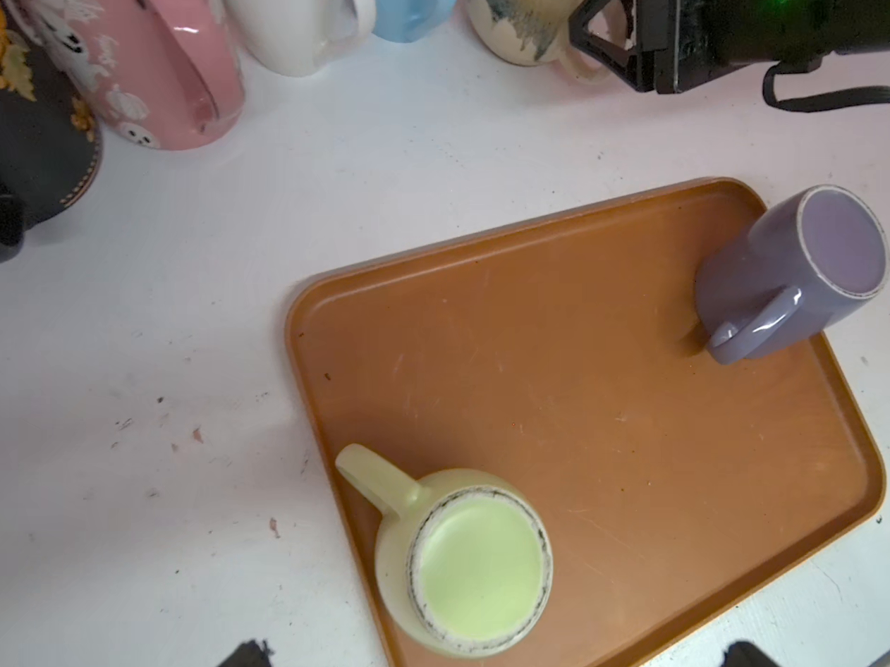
How far should the jaws open to grab the lavender mug near column 800, row 269?
[1] 50 mm
[2] 123 mm
[3] 192 mm
[4] 78 mm
[4] 78 mm
Of the lavender mug near column 800, row 269 and the blue mug near column 400, row 29, which one is farther from the camera?
[1] the lavender mug
[2] the blue mug
[2] the blue mug
hey which is further back, the tray near column 503, row 352 or the cream mug near column 461, row 543
[1] the tray
[2] the cream mug
[1] the tray
How distant is the tray near column 503, row 352 from the blue mug near column 400, row 29?
[1] 480 mm
[2] 157 mm
[3] 228 mm
[4] 331 mm
[3] 228 mm
